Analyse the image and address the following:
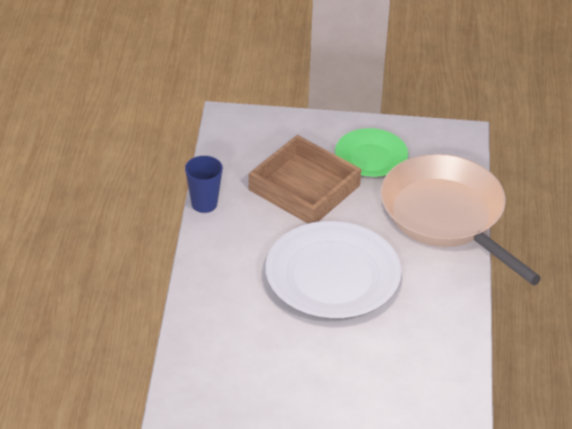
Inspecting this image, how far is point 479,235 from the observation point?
293.8cm

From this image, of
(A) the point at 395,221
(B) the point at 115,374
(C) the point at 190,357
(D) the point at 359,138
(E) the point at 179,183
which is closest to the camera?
(C) the point at 190,357

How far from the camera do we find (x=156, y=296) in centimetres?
401.6

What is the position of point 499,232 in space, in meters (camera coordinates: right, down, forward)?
(0.573, 0.049, 4.216)

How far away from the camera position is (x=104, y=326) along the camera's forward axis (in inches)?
154.97

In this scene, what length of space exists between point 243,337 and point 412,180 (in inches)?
20.74

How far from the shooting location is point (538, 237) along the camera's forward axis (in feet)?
13.803

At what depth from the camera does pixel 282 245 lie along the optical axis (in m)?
2.942

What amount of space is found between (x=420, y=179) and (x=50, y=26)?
6.755 ft

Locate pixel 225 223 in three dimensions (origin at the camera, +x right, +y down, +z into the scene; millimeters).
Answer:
(-116, 18, 3008)

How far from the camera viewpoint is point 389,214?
297.4 cm

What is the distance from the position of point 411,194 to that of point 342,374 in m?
0.485

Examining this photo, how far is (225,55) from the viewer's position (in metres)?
4.749

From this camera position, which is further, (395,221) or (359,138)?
(359,138)

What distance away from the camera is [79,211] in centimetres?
423.8

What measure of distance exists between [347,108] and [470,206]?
1.346 metres

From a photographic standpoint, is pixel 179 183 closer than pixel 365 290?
No
